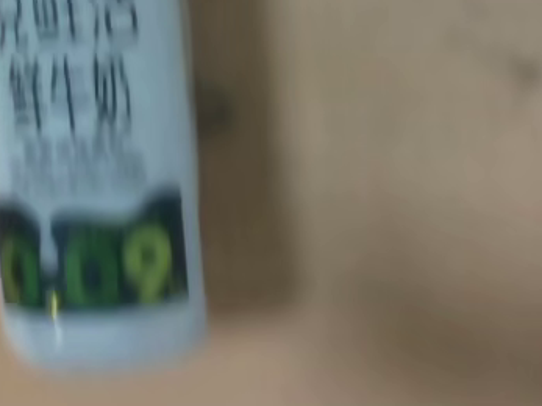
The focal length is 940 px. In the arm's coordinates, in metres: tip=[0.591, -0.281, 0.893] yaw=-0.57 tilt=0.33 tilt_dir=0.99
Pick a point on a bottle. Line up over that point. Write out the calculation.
Bottle: at (77, 39)
Going straight down, the gripper lands at: (181, 193)
Gap right in the picture ≈ -0.023 m
Gap up in the picture ≈ 0.035 m
Picture right, in the arm's axes = (cos(yaw), sin(yaw)) = (cos(-0.57), sin(-0.57)) = (0.842, -0.540)
Picture up, in the arm's axes = (-sin(yaw), cos(yaw)) = (0.540, 0.842)
Move = gap right · picture right + gap up · picture up = -0.023 · (0.842, -0.540) + 0.035 · (0.540, 0.842) = (0.000, 0.042) m
Target = tip + move = (0.591, -0.281) + (0.000, 0.042) = (0.591, -0.239) m
Length of the move = √(0.000² + 0.042²) = 0.042 m
Lined up before moving (within 0.02 m)? 0.042 ≥ 0.02, so no
